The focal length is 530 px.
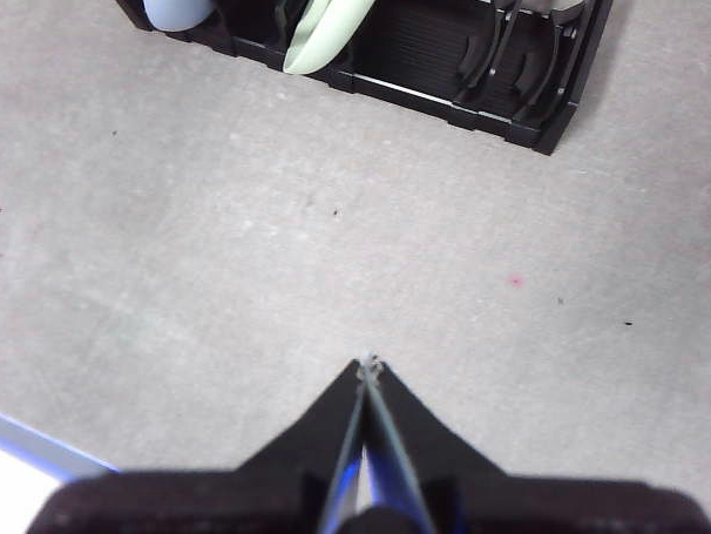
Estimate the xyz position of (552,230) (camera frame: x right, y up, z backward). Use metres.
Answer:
(0.161, 0.030, -0.428)

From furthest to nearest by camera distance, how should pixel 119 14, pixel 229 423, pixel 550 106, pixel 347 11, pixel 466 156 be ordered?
pixel 119 14
pixel 466 156
pixel 229 423
pixel 550 106
pixel 347 11

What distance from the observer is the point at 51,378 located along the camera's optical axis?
1.447 ft

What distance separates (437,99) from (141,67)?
274 mm

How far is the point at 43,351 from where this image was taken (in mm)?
447

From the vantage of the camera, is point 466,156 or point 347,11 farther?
point 466,156

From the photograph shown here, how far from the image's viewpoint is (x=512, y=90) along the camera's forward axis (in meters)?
0.447

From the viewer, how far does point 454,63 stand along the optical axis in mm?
460

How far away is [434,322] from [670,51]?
1.027ft

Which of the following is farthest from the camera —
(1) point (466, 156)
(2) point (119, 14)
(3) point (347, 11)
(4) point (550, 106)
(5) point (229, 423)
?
(2) point (119, 14)

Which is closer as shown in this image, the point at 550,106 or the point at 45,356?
the point at 550,106

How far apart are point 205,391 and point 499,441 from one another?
23.2 cm

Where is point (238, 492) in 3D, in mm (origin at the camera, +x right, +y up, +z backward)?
(-12, -23, -55)

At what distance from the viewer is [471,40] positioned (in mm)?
459

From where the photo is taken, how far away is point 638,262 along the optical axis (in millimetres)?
416

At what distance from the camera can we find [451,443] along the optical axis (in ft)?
0.293

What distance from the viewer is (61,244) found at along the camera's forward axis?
1.524ft

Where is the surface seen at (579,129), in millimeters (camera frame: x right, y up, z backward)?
(189, 116, -445)

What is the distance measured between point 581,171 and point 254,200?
0.277 meters

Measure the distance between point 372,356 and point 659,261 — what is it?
24.0 cm

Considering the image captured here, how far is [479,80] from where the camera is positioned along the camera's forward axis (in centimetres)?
42.8

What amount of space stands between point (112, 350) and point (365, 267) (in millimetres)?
218

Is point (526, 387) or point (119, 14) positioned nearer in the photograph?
point (526, 387)
